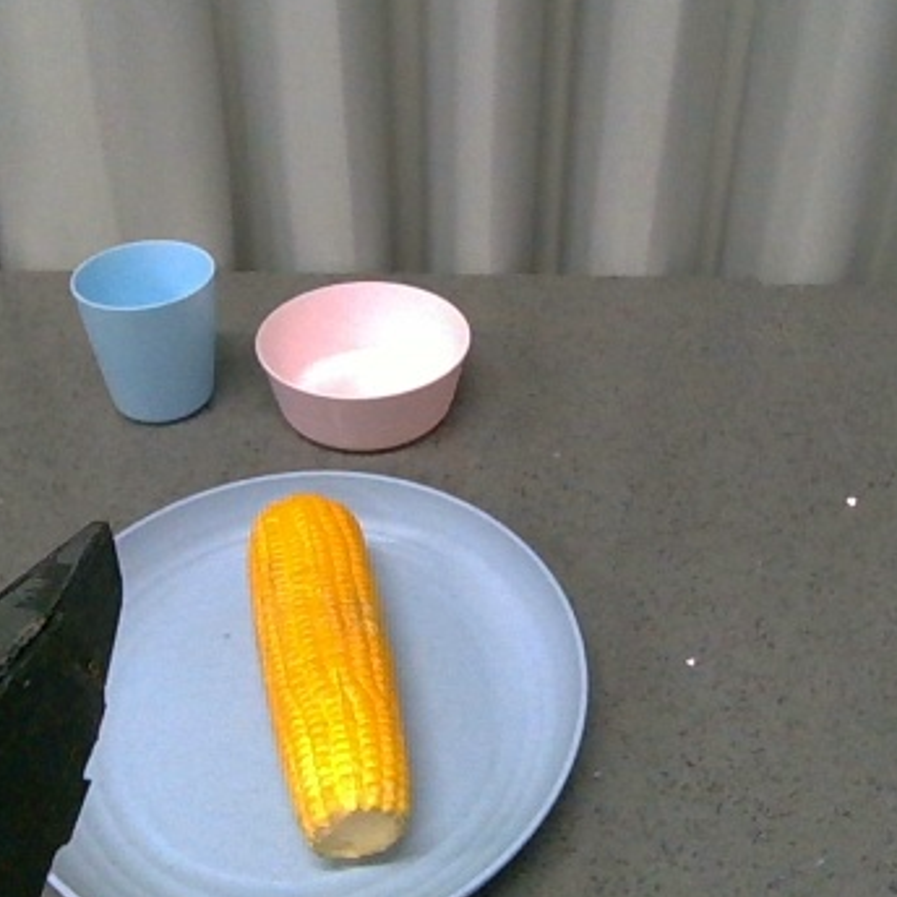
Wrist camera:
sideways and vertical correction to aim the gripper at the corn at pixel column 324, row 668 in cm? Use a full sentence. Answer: The horizontal and vertical correction to target the corn at pixel column 324, row 668 is 5.1 cm to the left and 23.1 cm down.
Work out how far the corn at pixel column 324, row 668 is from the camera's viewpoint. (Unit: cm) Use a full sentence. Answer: Relative to the camera, the corn at pixel column 324, row 668 sits at a depth of 37.7 cm.
